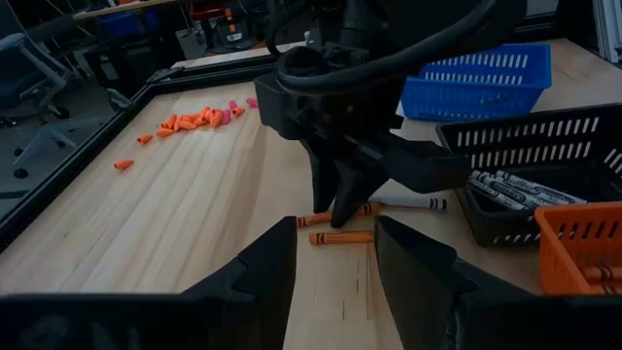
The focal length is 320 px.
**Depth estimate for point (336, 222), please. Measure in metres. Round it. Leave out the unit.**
0.28

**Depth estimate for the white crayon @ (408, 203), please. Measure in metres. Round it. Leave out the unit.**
0.29

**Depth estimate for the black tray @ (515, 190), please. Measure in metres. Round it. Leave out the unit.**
0.26

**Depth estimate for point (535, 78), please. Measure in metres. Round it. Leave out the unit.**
0.35

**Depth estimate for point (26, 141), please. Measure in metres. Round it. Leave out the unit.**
2.58

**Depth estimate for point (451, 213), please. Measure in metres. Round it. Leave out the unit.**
0.27

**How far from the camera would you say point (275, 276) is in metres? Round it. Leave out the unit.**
0.07

